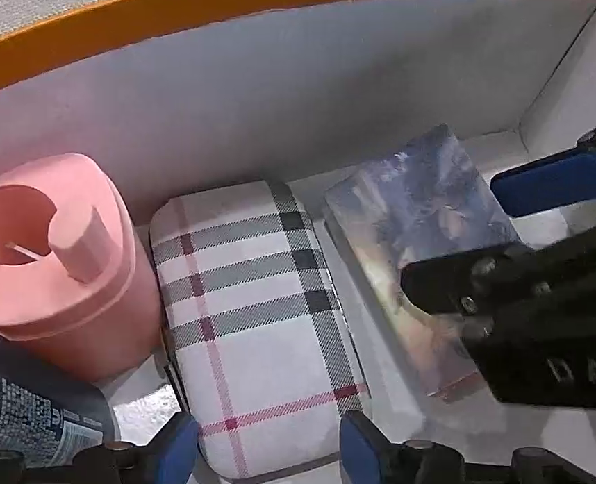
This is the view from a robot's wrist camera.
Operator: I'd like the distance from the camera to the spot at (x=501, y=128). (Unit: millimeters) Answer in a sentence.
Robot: The spot at (x=501, y=128) has a depth from the camera of 235 millimeters.
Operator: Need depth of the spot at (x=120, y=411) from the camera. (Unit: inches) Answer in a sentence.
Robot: From the lens, the spot at (x=120, y=411) is about 6.7 inches away.
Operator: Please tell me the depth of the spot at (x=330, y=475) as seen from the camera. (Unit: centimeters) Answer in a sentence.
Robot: The depth of the spot at (x=330, y=475) is 16.6 centimeters.
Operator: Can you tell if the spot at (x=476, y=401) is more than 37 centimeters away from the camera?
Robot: no
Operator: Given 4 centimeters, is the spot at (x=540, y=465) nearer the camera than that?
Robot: no
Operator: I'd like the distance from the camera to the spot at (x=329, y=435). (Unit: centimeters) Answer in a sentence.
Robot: In camera coordinates, the spot at (x=329, y=435) has a depth of 15.8 centimeters.
